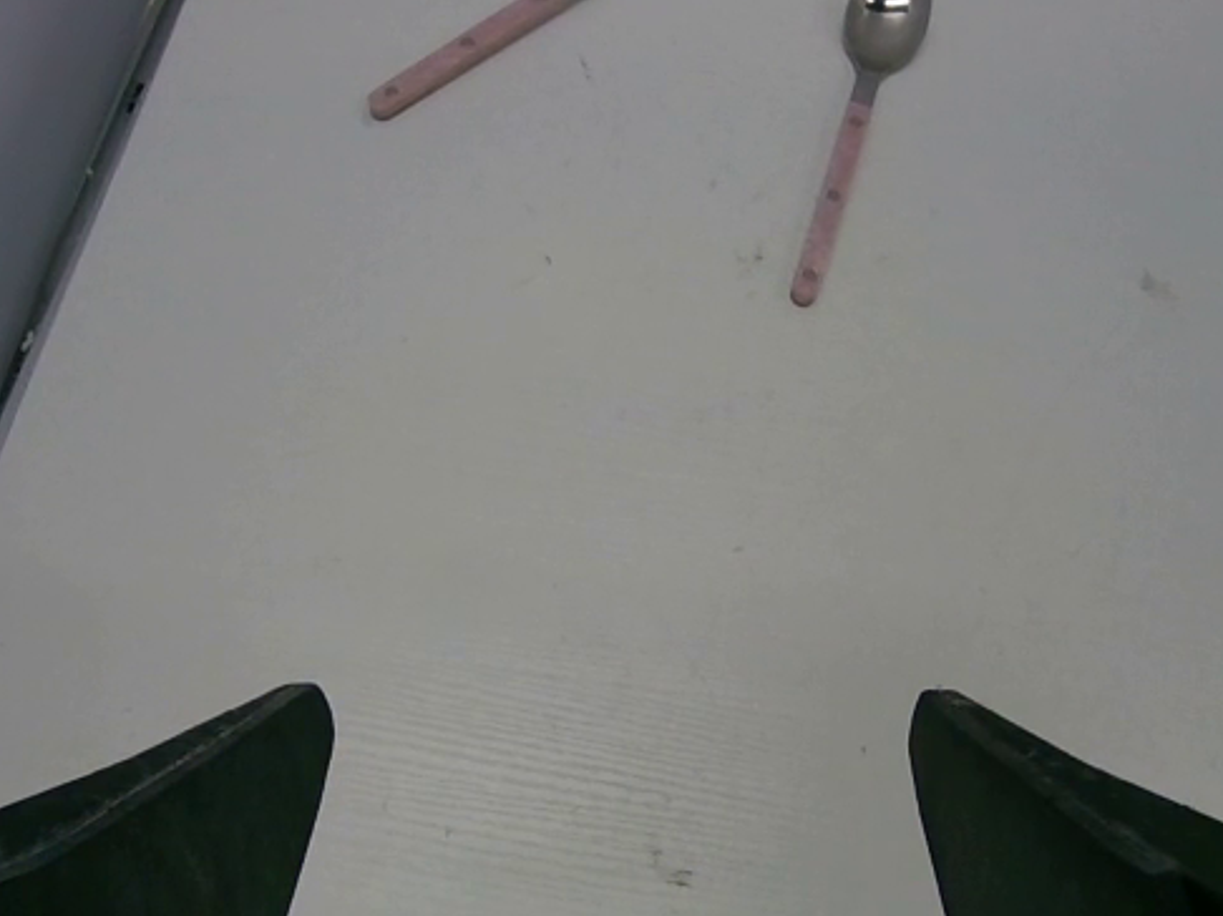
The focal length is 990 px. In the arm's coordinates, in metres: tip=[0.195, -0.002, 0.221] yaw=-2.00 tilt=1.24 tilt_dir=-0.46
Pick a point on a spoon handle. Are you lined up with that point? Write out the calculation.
Spoon handle: at (854, 132)
Going straight down, the gripper lands at: (579, 849)
Gap right in the image ≈ 0.121 m
Gap up in the image ≈ 0.338 m
Image right, in the arm's axes = (cos(yaw), sin(yaw)) = (cos(-2.00), sin(-2.00)) = (-0.416, -0.909)
Image up, in the arm's axes = (-sin(yaw), cos(yaw)) = (0.909, -0.416)
Move = gap right * image right + gap up * image up = 0.121 * (-0.416, -0.909) + 0.338 * (0.909, -0.416) = (0.257, -0.251) m
Goal = tip + move = (0.195, -0.002) + (0.257, -0.251) = (0.452, -0.253) m
Distance to move = sqrt(0.257^2 + (-0.251)^2) = 0.359 m
Lined up (within 0.02 m)? 0.359 >= 0.02, so no
